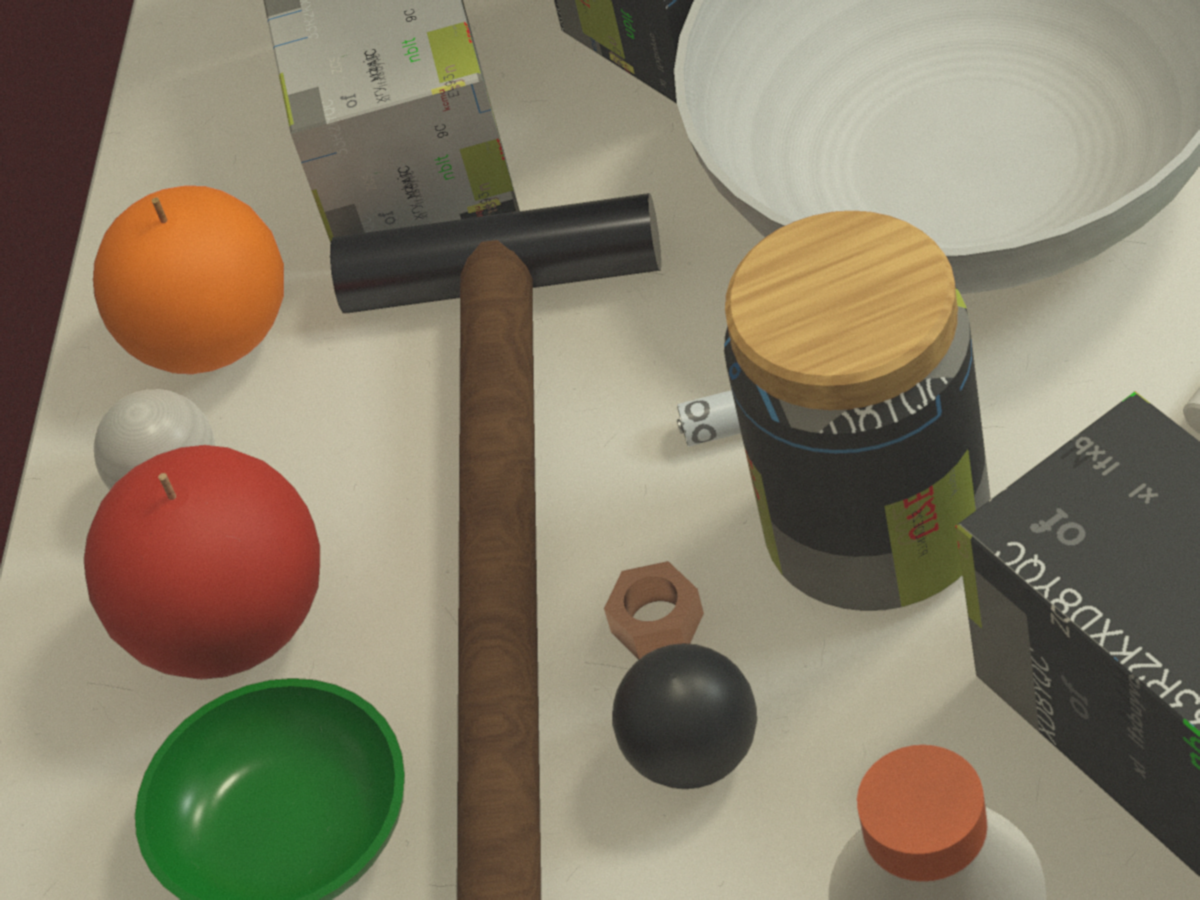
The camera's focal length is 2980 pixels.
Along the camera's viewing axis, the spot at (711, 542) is 94 cm out.
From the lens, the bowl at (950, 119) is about 103 cm away.
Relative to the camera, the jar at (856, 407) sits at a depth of 84 cm.
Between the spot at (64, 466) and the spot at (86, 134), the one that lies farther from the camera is the spot at (86, 134).
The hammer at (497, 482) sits 94 cm from the camera.
